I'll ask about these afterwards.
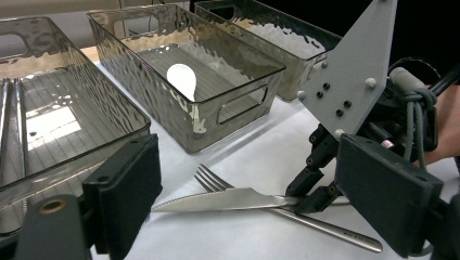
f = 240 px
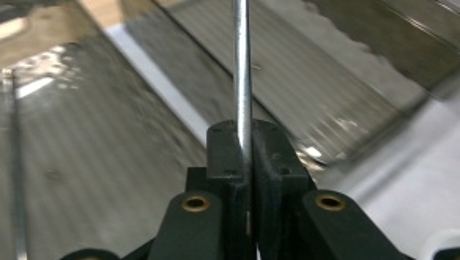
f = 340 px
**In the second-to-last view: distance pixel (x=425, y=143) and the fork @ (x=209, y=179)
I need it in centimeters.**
18.1 cm

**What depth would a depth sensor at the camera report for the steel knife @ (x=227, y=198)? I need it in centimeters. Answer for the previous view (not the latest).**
22.5 cm

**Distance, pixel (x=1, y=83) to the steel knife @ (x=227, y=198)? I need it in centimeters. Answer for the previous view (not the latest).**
34.2 cm

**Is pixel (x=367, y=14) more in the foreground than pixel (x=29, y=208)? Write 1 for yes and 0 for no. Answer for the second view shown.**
0

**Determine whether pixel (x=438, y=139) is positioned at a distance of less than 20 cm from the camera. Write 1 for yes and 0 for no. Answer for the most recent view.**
0

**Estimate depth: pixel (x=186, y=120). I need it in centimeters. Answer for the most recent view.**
28.6 cm

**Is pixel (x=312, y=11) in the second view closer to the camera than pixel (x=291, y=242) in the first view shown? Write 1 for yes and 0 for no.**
0

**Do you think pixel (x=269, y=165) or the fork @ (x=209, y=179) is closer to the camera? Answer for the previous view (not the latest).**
The fork @ (x=209, y=179)

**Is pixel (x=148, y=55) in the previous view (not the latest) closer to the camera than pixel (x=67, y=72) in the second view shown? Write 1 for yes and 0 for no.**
0

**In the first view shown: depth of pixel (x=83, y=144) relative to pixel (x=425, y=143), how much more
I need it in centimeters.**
10.1 cm

